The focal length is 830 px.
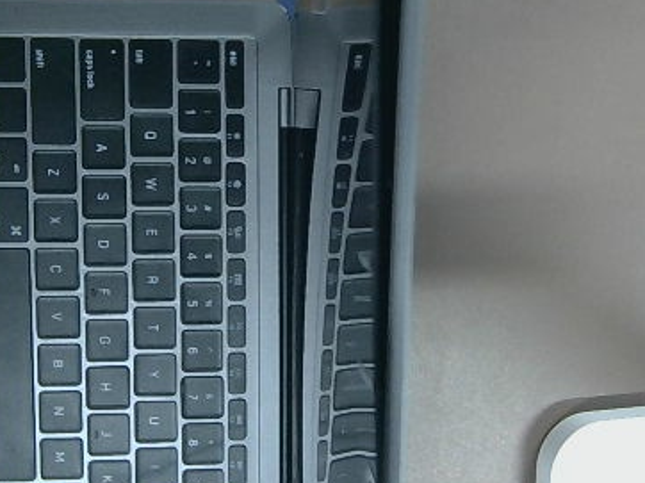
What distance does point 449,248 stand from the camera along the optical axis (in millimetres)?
395

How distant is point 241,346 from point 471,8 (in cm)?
18.7

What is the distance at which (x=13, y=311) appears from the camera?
335 millimetres

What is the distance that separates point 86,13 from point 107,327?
128 millimetres

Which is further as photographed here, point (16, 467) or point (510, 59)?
point (510, 59)

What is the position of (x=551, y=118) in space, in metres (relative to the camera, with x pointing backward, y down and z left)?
(-0.402, -0.060, -0.112)

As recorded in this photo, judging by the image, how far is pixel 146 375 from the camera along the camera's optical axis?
1.156 ft

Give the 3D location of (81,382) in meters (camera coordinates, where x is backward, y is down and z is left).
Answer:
(-0.346, 0.058, 0.100)

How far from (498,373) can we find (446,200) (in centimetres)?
9.2

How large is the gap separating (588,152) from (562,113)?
0.083 ft

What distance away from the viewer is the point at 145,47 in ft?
1.10

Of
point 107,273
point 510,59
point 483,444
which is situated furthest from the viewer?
point 483,444

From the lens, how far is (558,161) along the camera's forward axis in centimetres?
40.7

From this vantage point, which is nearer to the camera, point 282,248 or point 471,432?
point 282,248

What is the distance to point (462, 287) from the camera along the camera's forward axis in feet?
1.31

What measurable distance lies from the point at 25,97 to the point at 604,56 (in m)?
0.27

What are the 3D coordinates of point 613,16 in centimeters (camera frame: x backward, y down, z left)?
(-40.5, -11.1, -14.4)

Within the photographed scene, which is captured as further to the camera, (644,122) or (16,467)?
(644,122)

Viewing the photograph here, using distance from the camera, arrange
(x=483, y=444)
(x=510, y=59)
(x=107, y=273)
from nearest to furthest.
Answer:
(x=107, y=273), (x=510, y=59), (x=483, y=444)

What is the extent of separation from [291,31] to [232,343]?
13.7 centimetres

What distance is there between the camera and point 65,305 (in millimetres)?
340

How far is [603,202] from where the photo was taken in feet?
1.37

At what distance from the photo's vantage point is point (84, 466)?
351 mm
